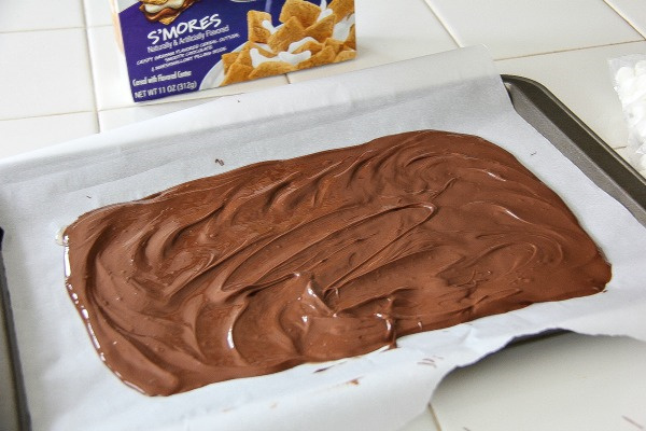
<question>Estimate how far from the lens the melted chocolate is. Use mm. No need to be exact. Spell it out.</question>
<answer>eight hundred sixty-three millimetres</answer>
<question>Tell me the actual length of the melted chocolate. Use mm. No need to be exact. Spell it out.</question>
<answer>three hundred twenty millimetres</answer>
